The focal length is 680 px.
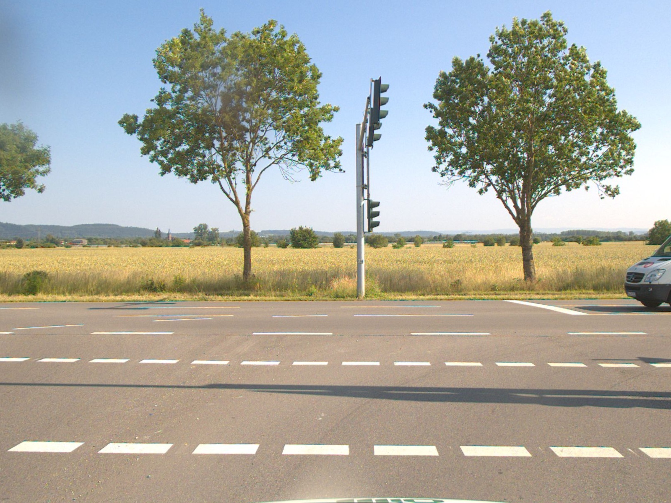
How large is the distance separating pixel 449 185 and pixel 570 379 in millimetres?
26432

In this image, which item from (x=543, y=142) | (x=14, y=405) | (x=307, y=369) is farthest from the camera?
(x=543, y=142)

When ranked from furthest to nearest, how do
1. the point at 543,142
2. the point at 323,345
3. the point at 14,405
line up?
1. the point at 543,142
2. the point at 323,345
3. the point at 14,405

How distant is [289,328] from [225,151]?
79.9 ft

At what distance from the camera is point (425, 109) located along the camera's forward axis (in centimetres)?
3321

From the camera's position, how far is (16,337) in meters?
12.3

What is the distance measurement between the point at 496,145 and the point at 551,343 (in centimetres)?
2037

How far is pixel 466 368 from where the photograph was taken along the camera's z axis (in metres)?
8.79

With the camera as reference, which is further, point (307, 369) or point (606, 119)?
point (606, 119)

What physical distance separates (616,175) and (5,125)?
31220 mm

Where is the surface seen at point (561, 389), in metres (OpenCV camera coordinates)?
(2.47, 1.44, 7.35)

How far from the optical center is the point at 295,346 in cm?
1095

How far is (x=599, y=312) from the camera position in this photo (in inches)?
678

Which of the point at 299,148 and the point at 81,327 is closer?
the point at 81,327

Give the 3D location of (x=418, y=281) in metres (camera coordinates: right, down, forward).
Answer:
(4.36, 1.53, 35.53)

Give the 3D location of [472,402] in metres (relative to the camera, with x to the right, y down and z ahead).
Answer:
(1.39, 1.47, 6.86)

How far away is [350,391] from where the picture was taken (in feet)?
24.5

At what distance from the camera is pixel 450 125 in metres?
36.2

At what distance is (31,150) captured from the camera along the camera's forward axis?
35774 millimetres

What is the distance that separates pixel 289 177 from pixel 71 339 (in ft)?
70.1

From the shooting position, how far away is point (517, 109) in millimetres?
33615

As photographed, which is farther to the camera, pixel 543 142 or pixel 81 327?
pixel 543 142

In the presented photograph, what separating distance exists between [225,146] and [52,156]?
9.86 meters
